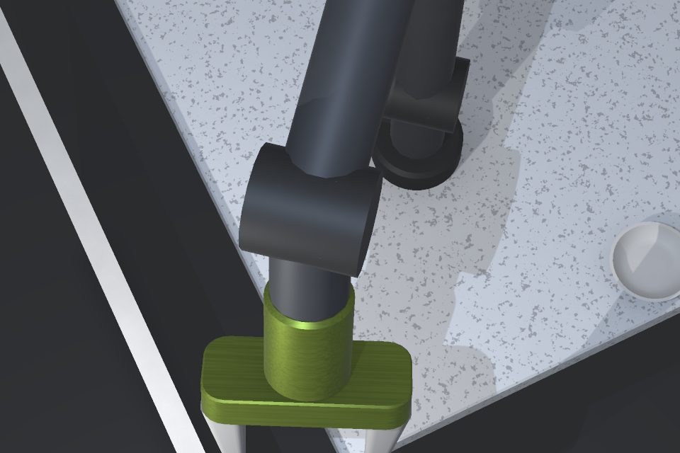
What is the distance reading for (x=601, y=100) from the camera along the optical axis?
145.6cm

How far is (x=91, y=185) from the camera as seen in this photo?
2330 millimetres

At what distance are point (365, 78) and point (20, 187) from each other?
1547 mm

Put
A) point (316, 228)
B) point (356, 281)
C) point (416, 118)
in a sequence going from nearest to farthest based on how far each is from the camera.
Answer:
point (316, 228), point (416, 118), point (356, 281)

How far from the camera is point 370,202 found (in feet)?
2.83

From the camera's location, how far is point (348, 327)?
0.94 meters

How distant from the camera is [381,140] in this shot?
4.609 ft

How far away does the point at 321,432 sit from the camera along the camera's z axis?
2.19m

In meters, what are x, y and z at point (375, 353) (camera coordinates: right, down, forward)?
(0.023, 0.083, 1.008)

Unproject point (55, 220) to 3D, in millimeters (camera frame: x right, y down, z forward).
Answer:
(-426, -9, 2310)

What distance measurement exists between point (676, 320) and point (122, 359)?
2.641 feet

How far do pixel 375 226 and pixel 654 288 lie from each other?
0.26 meters

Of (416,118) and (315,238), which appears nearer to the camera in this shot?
(315,238)

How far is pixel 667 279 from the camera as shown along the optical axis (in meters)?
1.39

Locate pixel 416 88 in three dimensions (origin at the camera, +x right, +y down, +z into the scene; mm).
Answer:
(63, -114, 1274)

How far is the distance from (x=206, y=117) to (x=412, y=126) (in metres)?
0.22

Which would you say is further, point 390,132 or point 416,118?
point 390,132

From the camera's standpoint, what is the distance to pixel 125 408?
2204 mm

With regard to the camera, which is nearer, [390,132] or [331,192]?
[331,192]

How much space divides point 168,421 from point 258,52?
423mm

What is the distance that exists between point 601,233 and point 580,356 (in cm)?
11.7

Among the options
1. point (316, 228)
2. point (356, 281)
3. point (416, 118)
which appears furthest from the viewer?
point (356, 281)

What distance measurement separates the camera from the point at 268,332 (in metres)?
0.95
